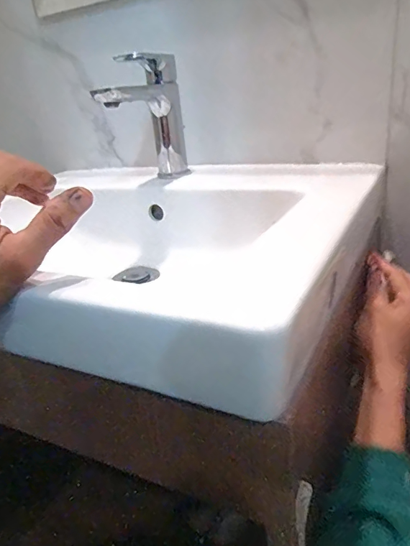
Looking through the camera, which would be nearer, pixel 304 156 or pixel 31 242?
pixel 31 242

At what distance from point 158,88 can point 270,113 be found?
17.0cm

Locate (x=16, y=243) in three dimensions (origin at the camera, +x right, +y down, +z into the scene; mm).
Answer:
(-119, -18, 269)

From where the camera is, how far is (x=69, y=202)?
27.7cm

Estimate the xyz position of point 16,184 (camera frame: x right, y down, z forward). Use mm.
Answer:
(-129, -61, 293)

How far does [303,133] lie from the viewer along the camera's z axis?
23.26 inches

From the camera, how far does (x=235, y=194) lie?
0.525 m

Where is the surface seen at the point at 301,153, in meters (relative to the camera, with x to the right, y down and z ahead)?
(0.132, -0.165, 0.599)

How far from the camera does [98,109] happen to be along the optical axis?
0.730m

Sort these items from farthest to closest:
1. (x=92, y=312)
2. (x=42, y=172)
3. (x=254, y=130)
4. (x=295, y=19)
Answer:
(x=254, y=130) → (x=295, y=19) → (x=42, y=172) → (x=92, y=312)

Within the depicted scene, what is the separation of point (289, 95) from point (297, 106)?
0.020 m

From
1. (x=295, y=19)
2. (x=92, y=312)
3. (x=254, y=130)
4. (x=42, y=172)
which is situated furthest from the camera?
(x=254, y=130)

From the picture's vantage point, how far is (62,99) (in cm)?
76.7

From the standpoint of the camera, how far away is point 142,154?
2.432ft

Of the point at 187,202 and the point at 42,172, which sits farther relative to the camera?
the point at 187,202

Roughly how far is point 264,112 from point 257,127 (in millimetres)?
23

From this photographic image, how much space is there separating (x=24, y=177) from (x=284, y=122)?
0.416 metres

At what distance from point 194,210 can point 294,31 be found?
26.1 cm

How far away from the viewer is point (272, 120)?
0.618 meters

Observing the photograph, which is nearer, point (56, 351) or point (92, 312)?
point (92, 312)

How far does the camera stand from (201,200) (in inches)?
21.55

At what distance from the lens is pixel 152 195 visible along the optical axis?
1.909ft

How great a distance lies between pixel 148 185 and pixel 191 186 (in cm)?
6.1
